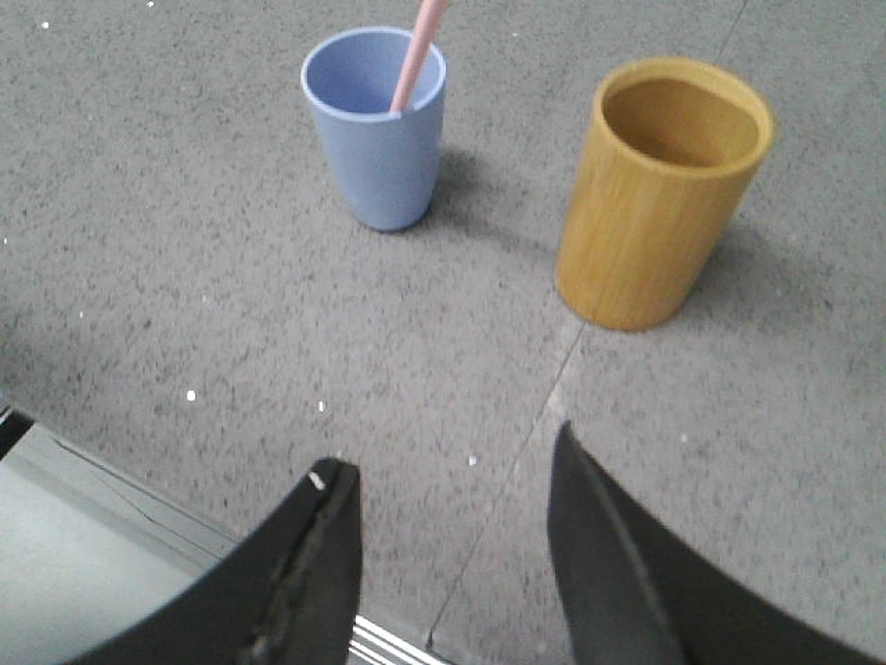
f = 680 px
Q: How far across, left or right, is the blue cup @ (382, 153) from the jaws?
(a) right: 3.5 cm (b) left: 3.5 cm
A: (b)
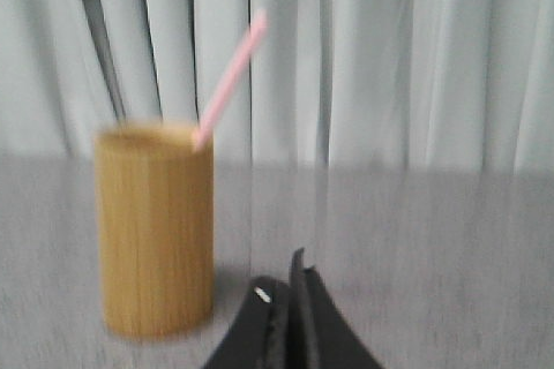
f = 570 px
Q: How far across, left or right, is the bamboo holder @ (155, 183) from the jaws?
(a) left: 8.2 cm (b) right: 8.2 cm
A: (a)
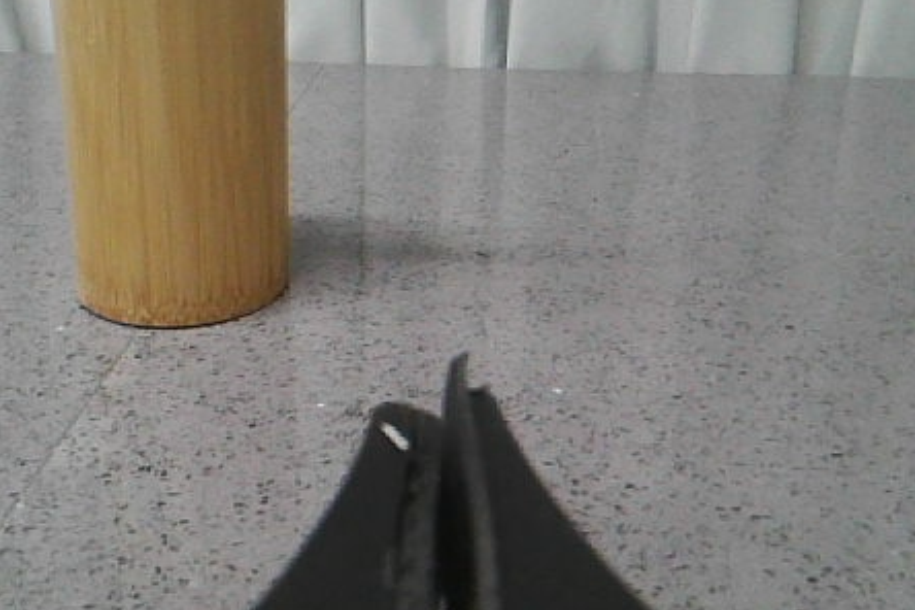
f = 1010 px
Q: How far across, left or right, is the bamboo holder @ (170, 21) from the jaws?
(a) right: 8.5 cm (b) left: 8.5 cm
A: (b)
